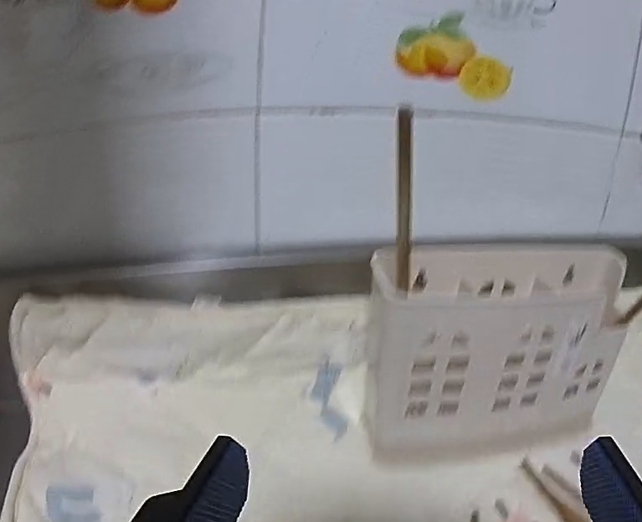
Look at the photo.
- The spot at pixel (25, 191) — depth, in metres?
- 0.361 m
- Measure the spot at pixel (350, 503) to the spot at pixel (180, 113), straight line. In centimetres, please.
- 29.8 cm
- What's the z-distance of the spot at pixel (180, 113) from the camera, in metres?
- 0.361 m
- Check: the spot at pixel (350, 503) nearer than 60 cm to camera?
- yep
